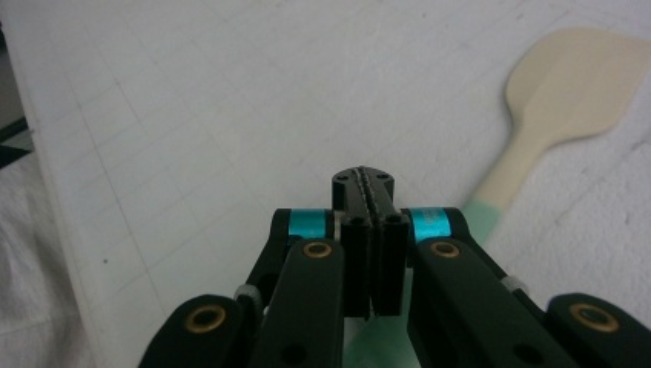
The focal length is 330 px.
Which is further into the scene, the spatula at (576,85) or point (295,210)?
spatula at (576,85)
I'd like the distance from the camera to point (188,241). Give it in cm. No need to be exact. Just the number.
13
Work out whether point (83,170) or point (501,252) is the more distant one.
point (83,170)
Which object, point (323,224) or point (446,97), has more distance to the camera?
point (446,97)
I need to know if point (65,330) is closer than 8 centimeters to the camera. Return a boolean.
False
